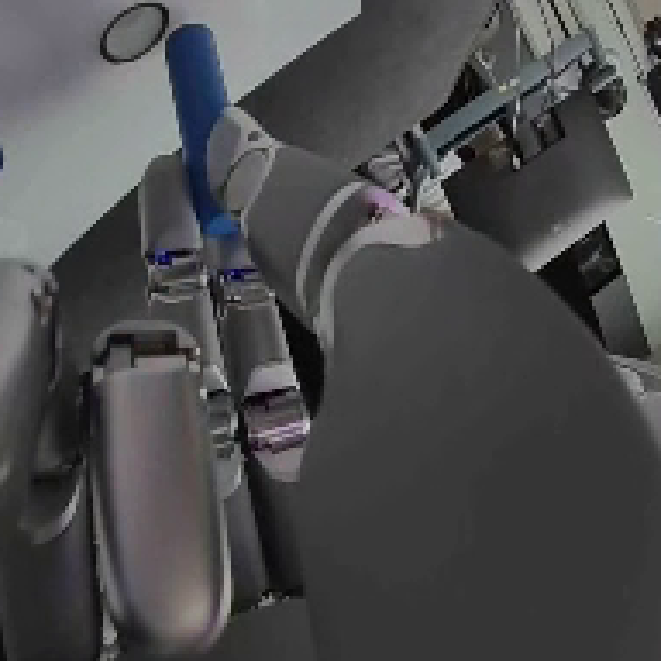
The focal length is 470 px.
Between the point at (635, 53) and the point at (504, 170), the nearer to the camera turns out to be the point at (504, 170).
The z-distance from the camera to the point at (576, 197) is 131cm.
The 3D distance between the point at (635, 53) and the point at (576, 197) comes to 179cm.
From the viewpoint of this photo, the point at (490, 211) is 135cm away.
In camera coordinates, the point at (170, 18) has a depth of 13cm.
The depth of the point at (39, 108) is 12cm.
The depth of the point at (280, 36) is 19cm.
